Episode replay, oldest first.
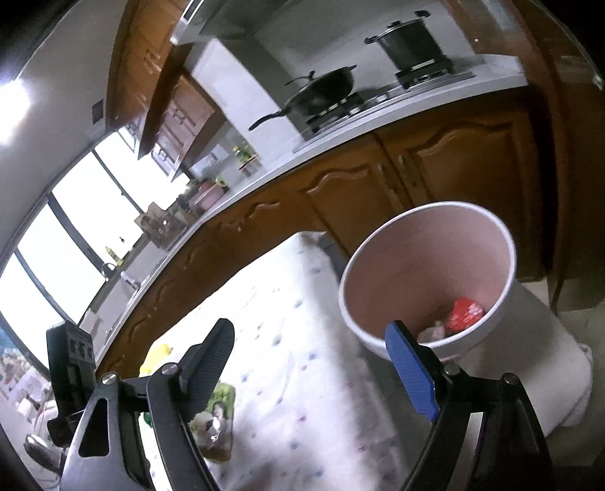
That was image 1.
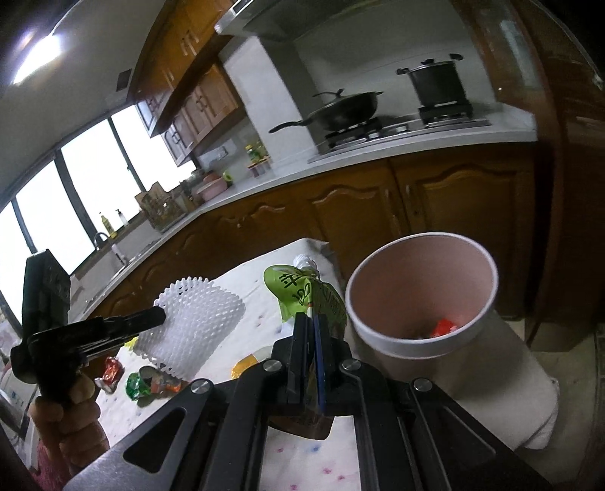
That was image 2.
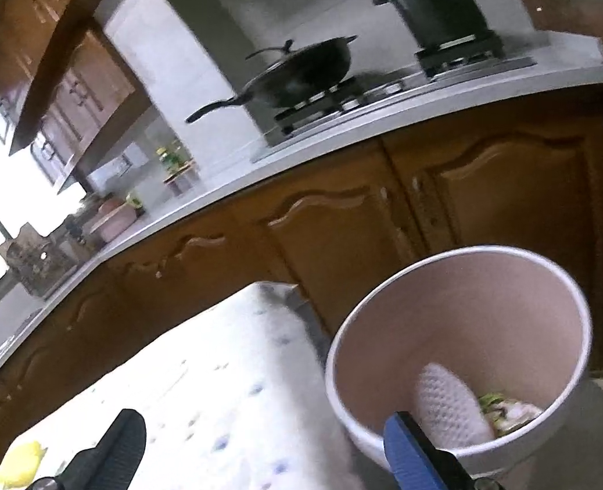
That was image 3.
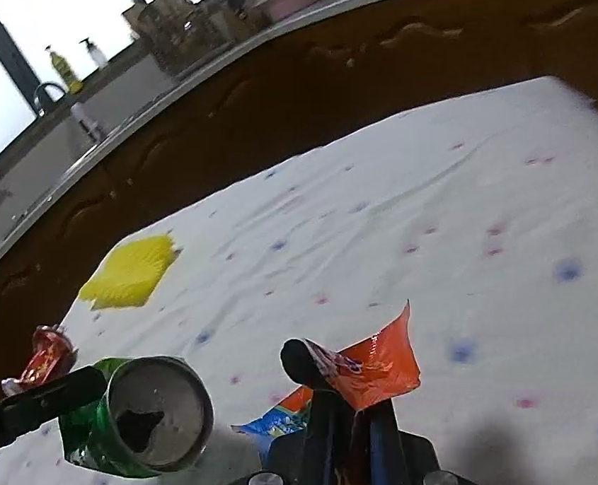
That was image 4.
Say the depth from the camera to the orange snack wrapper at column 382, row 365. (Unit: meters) 0.125
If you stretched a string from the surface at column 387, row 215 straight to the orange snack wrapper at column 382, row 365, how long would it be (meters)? 0.213
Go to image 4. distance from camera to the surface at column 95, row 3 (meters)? 1.703
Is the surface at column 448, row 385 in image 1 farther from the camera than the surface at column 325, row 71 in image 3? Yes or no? No
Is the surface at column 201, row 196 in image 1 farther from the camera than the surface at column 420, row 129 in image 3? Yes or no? Yes
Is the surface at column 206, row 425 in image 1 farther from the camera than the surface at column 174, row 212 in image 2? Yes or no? No
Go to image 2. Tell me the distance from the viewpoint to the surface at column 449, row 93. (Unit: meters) 0.551
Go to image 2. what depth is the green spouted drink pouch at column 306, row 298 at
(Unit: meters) 0.133
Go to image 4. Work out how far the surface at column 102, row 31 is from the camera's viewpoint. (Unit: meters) 1.739
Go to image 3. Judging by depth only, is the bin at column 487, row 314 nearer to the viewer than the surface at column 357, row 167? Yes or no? Yes
